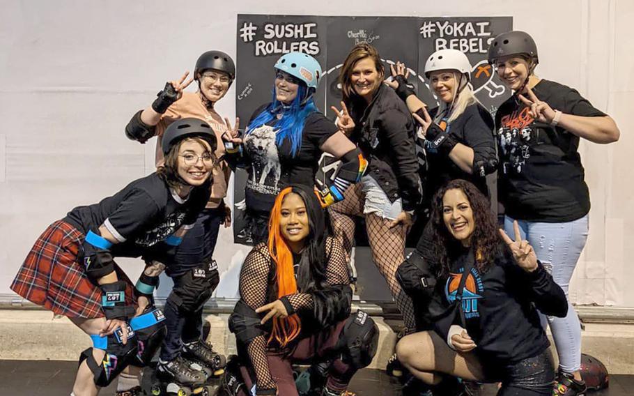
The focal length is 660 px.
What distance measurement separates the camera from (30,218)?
456 centimetres

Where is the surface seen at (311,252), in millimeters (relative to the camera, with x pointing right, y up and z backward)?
(-30, -275, -3381)

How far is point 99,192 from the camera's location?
15.0 feet

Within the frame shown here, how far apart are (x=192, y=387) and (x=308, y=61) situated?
1.91 metres

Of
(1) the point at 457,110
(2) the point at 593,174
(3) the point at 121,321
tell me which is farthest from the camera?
(2) the point at 593,174

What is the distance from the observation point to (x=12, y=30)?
447 cm

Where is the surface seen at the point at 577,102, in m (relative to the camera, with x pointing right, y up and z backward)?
(1.35, 0.49, -3.43)

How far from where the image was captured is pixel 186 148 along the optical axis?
3229mm

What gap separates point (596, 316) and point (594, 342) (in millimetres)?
179

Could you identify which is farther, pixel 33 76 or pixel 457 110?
pixel 33 76

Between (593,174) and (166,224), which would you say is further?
(593,174)

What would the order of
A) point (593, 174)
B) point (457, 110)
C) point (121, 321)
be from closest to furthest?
1. point (121, 321)
2. point (457, 110)
3. point (593, 174)

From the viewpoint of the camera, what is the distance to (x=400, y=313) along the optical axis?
3941 mm

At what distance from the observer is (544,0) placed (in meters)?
4.32

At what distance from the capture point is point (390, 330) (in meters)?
4.30

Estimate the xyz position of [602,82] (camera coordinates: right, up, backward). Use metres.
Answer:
(1.86, 0.75, -4.30)

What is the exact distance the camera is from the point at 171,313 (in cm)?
370

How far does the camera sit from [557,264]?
11.4ft

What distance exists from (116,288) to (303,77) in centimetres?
143

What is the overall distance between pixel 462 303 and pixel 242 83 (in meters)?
2.21

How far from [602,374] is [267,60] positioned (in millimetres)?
2869

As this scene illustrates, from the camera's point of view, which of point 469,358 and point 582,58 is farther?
point 582,58

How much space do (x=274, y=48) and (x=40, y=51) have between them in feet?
5.21
